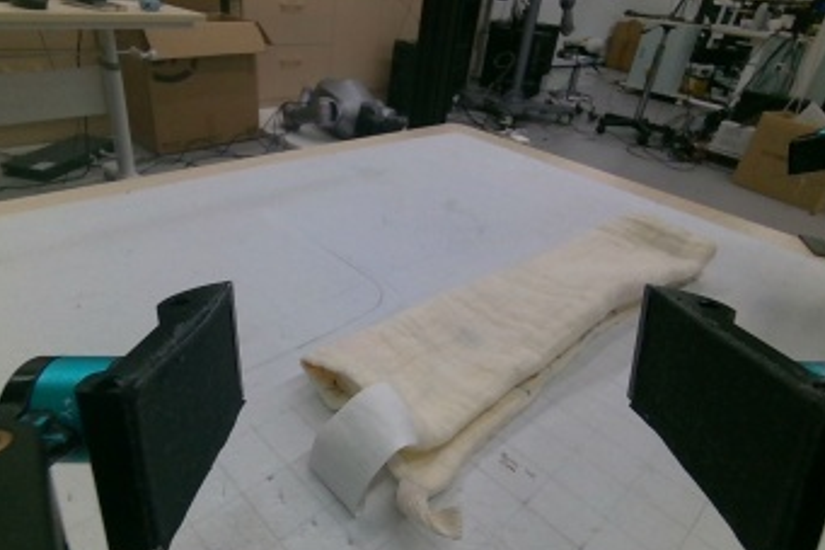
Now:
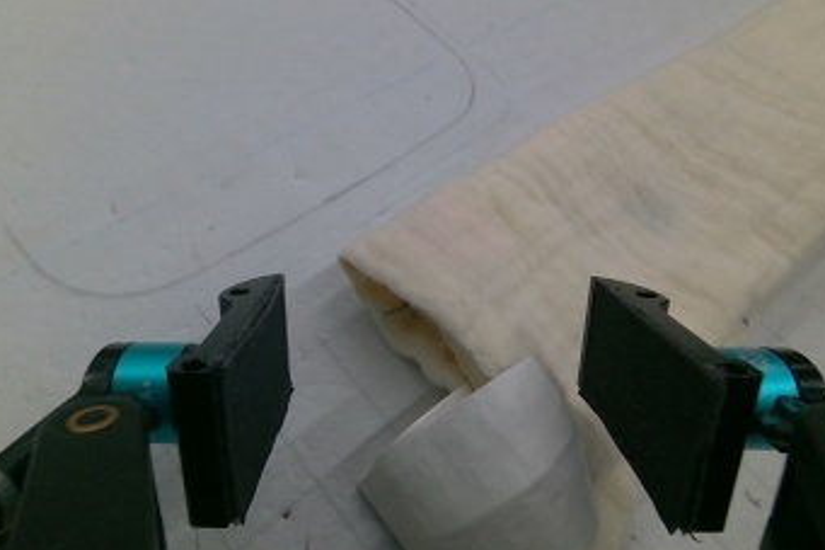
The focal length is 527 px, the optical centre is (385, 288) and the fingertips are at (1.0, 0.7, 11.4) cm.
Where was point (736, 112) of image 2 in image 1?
[517, 294]
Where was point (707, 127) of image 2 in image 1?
[501, 301]
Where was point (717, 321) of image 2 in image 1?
[495, 383]
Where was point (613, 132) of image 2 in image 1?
[449, 306]
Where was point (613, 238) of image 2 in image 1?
[447, 352]
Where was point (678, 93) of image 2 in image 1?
[486, 287]
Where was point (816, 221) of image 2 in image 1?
[554, 337]
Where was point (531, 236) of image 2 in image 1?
[401, 350]
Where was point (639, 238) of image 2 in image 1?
[462, 351]
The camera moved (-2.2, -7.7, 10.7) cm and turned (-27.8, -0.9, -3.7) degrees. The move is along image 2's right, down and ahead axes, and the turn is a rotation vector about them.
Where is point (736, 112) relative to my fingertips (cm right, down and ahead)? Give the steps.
In image 1: (517, 294)
Lens distortion: small
Without the rotation = (517, 294) rotated by (27.8, 0.9, 3.7) degrees = (551, 28)
Parallax in x = 551 − 736 = -185 px
Pixels from centre = 551 − 385 = 166 px
Depth = (focal length × move right − pixels from centre × move ahead) ÷ parallax = (527 × (-2.2) − 166 × 10.7) ÷ (-185) = (-1159.4 − 1776.2) ÷ (-185) = -2935.6 ÷ (-185) = 15.9 cm
Right of the camera = (x − centre x) × depth ÷ focal length = (736 − 385) × 15.9 ÷ 527 = 10.6 cm
Down from the camera = (y − centre y) × depth ÷ focal length = (112 − 288) × 15.9 ÷ 527 = -5.3 cm
From the fingertips = (right, down, depth) − fingertips = (10.6, -5.3, 15.9) − (1.0, 0.7, 11.4) = (9.6, -6.0, 4.5) cm
Would the fingertips close on that exact spot? no
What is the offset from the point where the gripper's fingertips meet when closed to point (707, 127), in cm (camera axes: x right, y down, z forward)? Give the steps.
In image 1: (501, 301)
Lens distortion: small
Without the rotation = (501, 301) rotated by (27.8, 0.9, 3.7) degrees = (531, 36)
Parallax in x = 531 − 707 = -176 px
Pixels from centre = 531 − 385 = 146 px
Depth = (focal length × move right − pixels from centre × move ahead) ÷ parallax = (527 × (-2.2) − 146 × 10.7) ÷ (-176) = (-1159.4 − 1562.2) ÷ (-176) = -2721.6 ÷ (-176) = 15.5 cm
Right of the camera = (x − centre x) × depth ÷ focal length = (707 − 385) × 15.5 ÷ 527 = 9.5 cm
Down from the camera = (y − centre y) × depth ÷ focal length = (127 − 288) × 15.5 ÷ 527 = -4.7 cm
From the fingertips = (right, down, depth) − fingertips = (9.5, -4.7, 15.5) − (1.0, 0.7, 11.4) = (8.5, -5.4, 4.1) cm
Would the fingertips close on that exact spot? no
